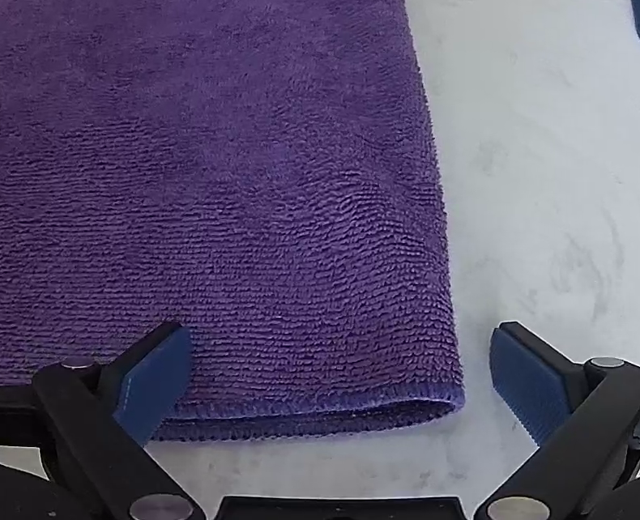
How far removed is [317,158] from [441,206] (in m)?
0.043

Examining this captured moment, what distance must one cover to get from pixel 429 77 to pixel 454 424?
0.397 feet

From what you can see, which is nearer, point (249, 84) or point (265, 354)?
point (265, 354)

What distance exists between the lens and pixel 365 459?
15.6 centimetres

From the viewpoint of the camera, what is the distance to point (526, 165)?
7.49 inches

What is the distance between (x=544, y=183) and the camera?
187 mm

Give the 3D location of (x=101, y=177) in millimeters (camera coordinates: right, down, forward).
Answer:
(-74, -27, 195)

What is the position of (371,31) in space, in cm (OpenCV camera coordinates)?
(1.9, -8.4, 21.3)

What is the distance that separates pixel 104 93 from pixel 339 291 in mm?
118

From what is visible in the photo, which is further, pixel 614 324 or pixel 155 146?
pixel 155 146

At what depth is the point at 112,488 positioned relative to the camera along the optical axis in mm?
63

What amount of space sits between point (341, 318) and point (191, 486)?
6.3 centimetres

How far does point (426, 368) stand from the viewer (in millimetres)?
157

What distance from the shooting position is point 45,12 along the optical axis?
0.772 feet

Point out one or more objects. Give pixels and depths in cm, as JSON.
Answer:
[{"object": "white table", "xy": [614, 228], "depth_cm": 17.9}, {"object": "purple towel", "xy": [104, 114], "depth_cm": 20.7}]

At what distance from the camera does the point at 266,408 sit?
0.522ft

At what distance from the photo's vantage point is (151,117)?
8.06 inches

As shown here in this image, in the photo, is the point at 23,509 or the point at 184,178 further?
the point at 184,178
